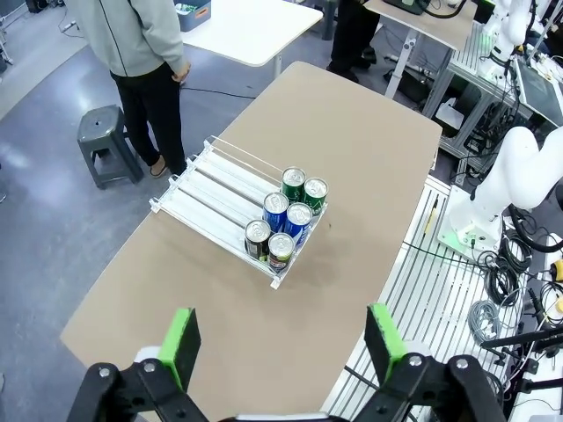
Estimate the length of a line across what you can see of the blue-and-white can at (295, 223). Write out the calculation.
Real size: about 4.7 cm
Edges: (286, 220), (308, 227)
Size in the image = sqrt((308 - 286)^2 + (227 - 220)^2) = 23 px
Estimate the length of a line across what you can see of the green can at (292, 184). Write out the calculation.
Real size: about 4.7 cm
Edges: (282, 183), (304, 186)
Size in the image = sqrt((304 - 282)^2 + (186 - 183)^2) = 22 px
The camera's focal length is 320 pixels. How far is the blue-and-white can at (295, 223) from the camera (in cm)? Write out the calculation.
Distance = focal length * real size / size in the image = 320 * 4.7 / 23 = 65.4 cm
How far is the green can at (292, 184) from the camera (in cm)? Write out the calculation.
Distance = focal length * real size / size in the image = 320 * 4.7 / 22 = 68.4 cm
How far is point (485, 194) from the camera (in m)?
0.79
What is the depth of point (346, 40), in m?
2.03
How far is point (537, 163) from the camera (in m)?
0.58
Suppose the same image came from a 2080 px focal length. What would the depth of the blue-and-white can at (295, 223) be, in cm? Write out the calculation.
Distance = focal length * real size / size in the image = 2080 * 4.7 / 23 = 425.0 cm
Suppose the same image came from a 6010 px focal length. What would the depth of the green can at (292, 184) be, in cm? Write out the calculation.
Distance = focal length * real size / size in the image = 6010 * 4.7 / 22 = 1284.0 cm
